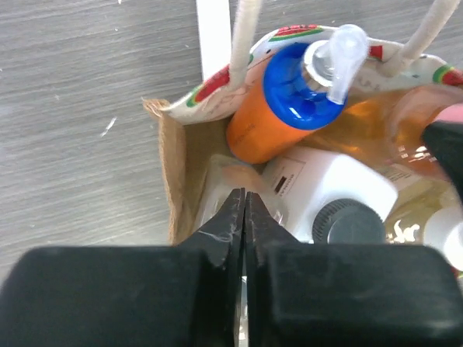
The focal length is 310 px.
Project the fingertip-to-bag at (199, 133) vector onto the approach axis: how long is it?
13.7 cm

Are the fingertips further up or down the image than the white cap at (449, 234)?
up

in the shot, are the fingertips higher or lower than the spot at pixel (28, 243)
higher

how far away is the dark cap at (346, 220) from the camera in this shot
15.0 cm

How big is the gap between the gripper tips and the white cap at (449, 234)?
11.0 cm

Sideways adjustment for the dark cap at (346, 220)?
right by 5.1 cm

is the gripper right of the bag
yes

